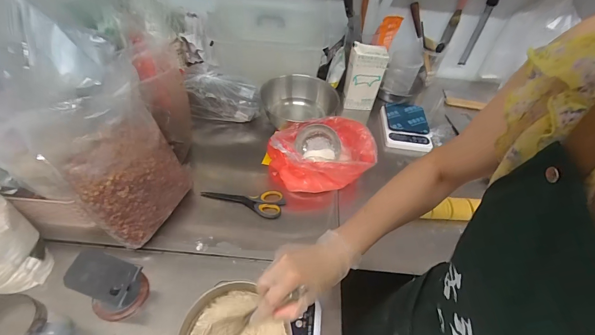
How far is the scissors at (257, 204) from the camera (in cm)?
73.8
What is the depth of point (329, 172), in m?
0.717
